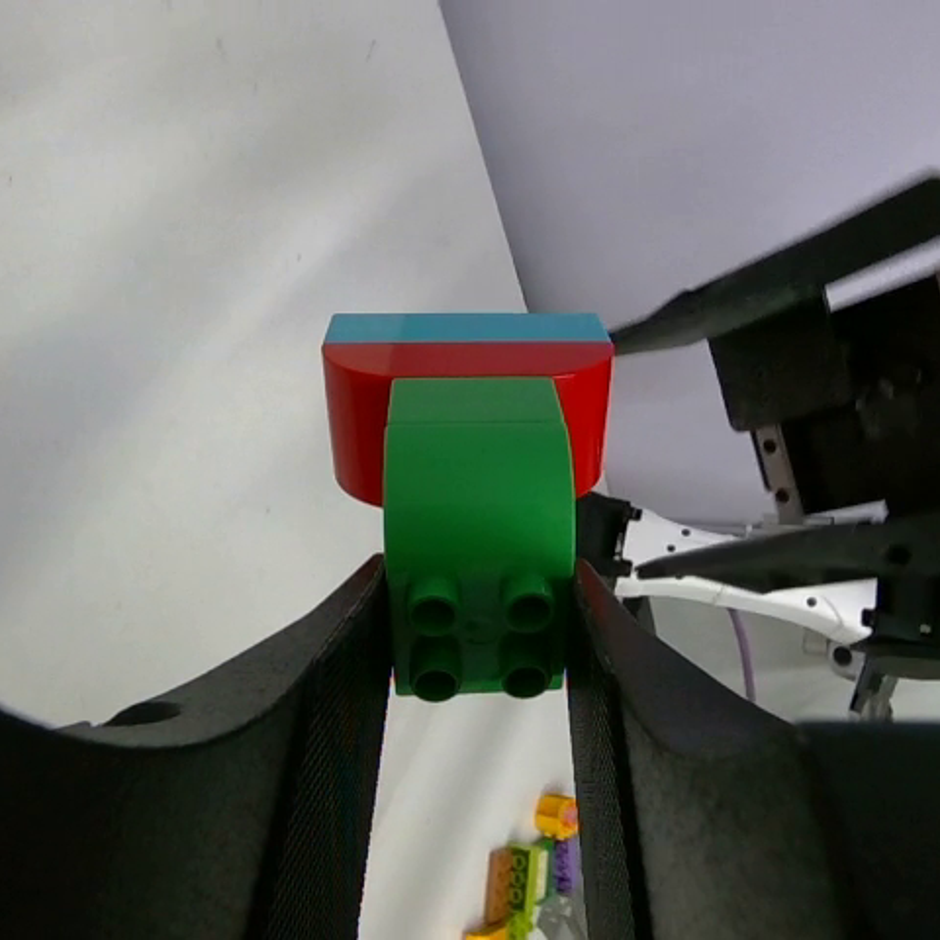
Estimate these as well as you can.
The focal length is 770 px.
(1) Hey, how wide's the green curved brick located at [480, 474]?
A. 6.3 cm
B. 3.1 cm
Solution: B.
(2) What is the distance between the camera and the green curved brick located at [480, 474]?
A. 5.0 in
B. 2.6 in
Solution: A.
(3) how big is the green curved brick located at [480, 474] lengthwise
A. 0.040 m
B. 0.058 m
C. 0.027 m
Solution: B.
